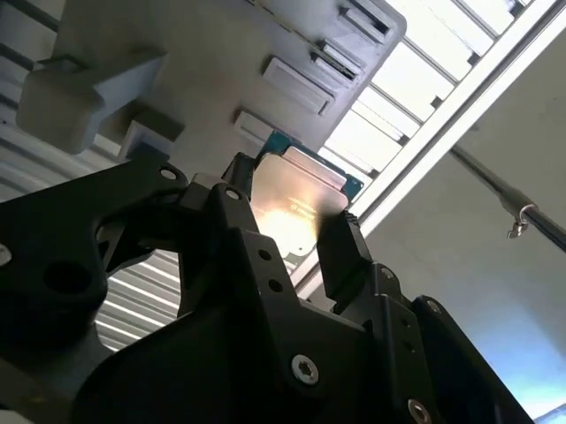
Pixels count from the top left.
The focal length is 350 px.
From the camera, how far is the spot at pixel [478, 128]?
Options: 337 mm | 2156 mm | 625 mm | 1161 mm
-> 1161 mm
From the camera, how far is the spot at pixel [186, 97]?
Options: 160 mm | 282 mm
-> 282 mm
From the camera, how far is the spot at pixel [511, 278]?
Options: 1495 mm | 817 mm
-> 1495 mm
